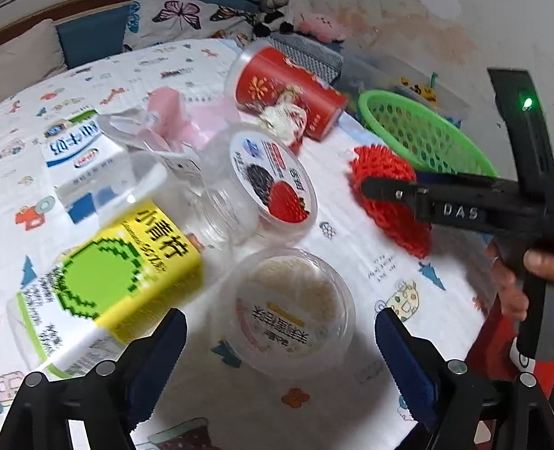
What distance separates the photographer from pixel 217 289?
0.170 m

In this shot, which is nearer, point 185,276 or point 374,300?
point 185,276

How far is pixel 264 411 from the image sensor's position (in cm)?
12.8

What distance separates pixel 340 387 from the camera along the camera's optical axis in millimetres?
142

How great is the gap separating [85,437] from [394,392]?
7.47 inches

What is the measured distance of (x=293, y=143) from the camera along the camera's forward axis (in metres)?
0.233

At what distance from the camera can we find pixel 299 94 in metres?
0.254

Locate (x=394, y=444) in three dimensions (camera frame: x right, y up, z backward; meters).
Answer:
(0.074, -0.136, -0.122)

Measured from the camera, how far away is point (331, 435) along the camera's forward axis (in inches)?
4.82

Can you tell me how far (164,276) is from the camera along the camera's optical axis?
124 millimetres

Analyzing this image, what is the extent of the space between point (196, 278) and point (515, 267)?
21.6 cm

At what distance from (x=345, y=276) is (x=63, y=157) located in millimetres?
233

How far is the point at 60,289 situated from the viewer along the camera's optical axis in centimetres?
10.5

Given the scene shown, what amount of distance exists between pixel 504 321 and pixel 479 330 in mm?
406

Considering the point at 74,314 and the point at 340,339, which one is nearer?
the point at 74,314

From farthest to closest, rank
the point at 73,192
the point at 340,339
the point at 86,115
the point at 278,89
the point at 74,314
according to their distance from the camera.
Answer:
the point at 278,89 > the point at 86,115 > the point at 73,192 > the point at 340,339 > the point at 74,314

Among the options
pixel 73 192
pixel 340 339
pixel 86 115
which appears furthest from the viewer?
pixel 86 115

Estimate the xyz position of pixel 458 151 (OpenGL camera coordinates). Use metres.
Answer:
(0.343, 0.143, -0.435)

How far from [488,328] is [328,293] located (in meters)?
0.525

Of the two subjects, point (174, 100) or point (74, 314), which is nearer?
point (74, 314)

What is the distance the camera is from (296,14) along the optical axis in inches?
40.84

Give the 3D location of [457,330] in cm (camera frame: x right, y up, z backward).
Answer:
(14.4, -8.2, -17.8)

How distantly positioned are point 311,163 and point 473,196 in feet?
0.537
